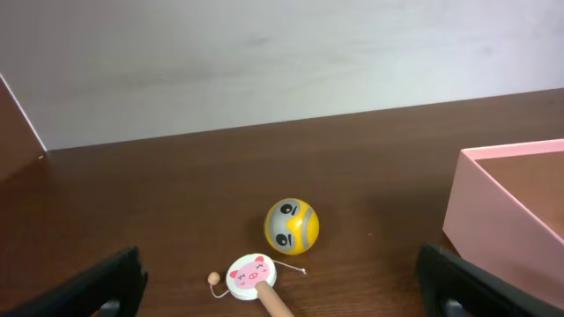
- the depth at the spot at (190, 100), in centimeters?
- Approximately 61.6 cm.
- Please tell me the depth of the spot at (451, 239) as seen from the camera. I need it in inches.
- Approximately 11.7 in.
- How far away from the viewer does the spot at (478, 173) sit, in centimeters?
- Approximately 24.4 cm.
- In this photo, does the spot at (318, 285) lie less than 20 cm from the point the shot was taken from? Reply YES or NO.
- NO.
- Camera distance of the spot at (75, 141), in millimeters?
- Approximately 660 mm.
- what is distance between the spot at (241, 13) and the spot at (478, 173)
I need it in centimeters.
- Approximately 47.4 cm.
